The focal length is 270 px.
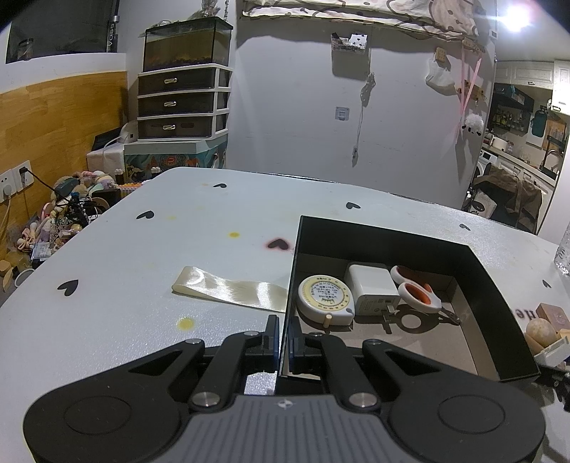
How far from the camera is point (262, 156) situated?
108.4 cm

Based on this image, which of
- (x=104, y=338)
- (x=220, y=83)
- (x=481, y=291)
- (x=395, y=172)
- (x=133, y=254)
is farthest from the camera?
(x=395, y=172)

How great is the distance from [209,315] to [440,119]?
114.9 cm

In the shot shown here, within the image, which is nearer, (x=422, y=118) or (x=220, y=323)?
(x=220, y=323)

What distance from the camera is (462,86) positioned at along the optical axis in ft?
2.381

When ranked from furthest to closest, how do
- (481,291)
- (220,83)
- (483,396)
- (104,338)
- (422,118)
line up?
(422,118) → (220,83) → (481,291) → (104,338) → (483,396)

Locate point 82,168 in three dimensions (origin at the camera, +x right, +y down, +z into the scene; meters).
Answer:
(-0.824, -0.375, 0.805)

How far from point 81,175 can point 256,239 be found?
853mm

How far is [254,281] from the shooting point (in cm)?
27.7

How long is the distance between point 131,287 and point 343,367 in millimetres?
246

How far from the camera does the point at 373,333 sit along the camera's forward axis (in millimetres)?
230

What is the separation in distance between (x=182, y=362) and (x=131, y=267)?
0.243m

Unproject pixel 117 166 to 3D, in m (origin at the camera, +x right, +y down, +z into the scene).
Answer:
(-0.634, -0.359, 0.822)

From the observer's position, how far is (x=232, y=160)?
110.7cm

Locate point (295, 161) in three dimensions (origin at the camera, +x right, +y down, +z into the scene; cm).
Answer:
(4.7, -42.2, 108.0)

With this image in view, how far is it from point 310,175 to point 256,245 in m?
0.857

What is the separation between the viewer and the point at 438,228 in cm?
43.7

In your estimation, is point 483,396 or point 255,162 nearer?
point 483,396

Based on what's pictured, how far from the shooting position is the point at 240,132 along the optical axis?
1036 mm

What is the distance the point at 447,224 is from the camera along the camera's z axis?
460 millimetres

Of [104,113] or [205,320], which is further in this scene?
[104,113]

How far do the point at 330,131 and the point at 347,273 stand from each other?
0.911 m

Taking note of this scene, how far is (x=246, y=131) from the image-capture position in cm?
103.3
